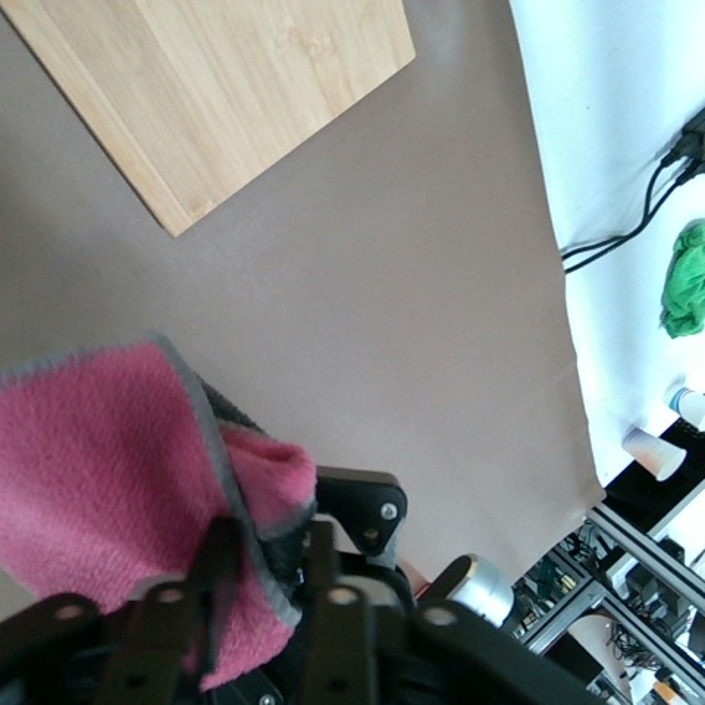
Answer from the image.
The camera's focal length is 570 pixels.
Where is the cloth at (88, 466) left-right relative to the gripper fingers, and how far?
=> left: 5cm
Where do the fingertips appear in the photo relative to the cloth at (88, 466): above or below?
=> below
